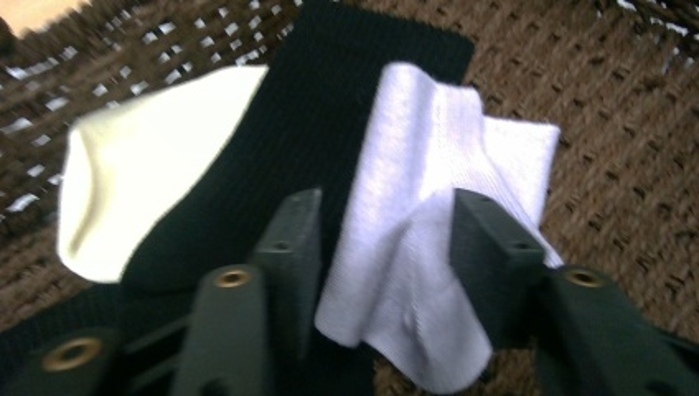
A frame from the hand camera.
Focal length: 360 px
3D distance between the black sock at pixel column 330, row 106 and the pale lavender-white sock at pixel column 429, row 165 (centimetres) = 4.2
the black sock at pixel column 330, row 106 camera range (centimetres) = 13.0
more distant: the spot at pixel column 628, row 152 or the pale lavender-white sock at pixel column 429, row 165 = spot at pixel column 628, row 152
which nearer the spot at pixel column 157, row 94 vs the spot at pixel column 521, row 70 = spot at pixel column 157, row 94
the spot at pixel column 335, row 187 / the spot at pixel column 518, row 172 distance (centimetres) = 6.2
the spot at pixel column 157, row 94 distance from the spot at pixel column 521, row 70 (centimetres) = 16.6
which farther the spot at pixel column 297, row 312 vs the spot at pixel column 335, row 187 = spot at pixel column 335, row 187
